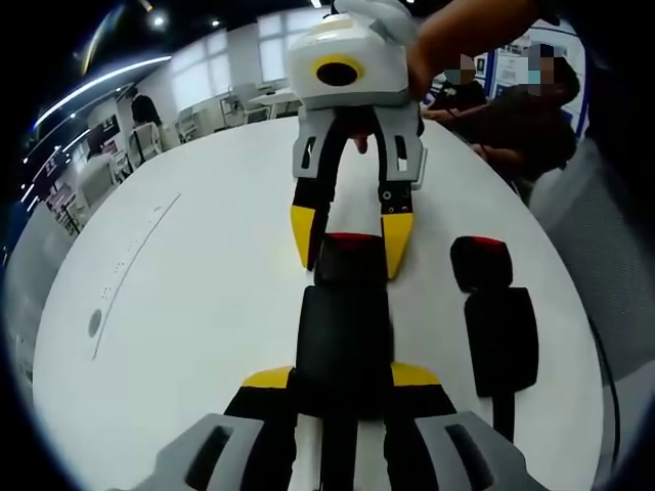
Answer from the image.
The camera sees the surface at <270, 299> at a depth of 15.8 centimetres.
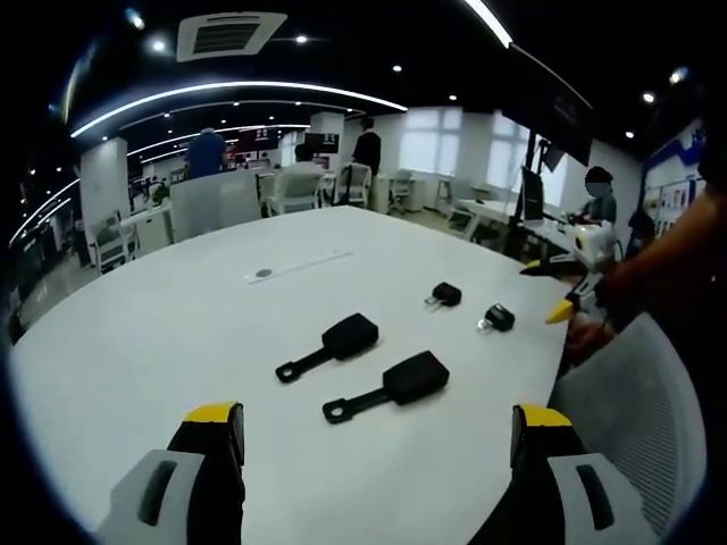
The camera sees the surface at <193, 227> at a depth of 83.6 centimetres.
